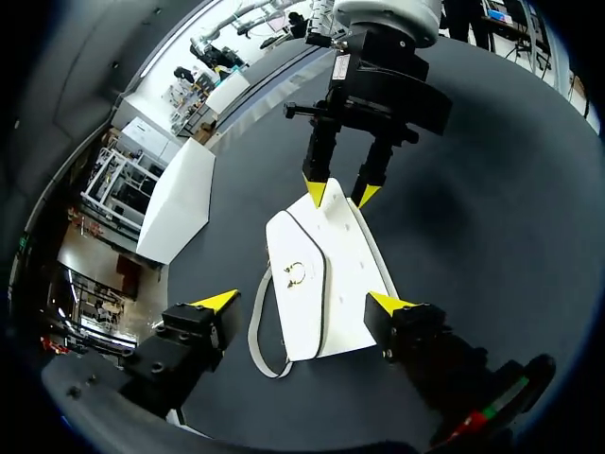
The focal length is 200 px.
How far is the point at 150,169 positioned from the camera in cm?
338.9

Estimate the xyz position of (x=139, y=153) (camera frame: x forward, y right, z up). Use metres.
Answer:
(3.173, -3.664, 1.610)

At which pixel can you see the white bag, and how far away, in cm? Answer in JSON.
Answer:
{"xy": [326, 285], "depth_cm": 19.7}

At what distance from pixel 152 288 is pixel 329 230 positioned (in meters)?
4.27

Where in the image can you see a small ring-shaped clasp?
(295, 272)

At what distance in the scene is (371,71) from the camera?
9.3 centimetres

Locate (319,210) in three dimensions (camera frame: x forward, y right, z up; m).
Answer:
(0.246, 0.021, 0.018)

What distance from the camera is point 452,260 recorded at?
179 millimetres

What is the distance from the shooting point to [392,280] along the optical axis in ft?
0.70

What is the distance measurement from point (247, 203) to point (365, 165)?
0.32 meters

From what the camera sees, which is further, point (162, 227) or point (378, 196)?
point (162, 227)

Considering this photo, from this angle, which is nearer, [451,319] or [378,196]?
[451,319]

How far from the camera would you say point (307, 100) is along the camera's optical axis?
1.693ft

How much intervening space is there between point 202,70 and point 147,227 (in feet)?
17.19

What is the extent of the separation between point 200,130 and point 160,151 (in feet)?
4.07

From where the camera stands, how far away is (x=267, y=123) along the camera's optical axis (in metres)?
0.59

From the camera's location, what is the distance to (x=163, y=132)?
12.735 feet

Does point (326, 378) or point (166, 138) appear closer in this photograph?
point (326, 378)

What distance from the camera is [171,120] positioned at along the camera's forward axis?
13.447ft
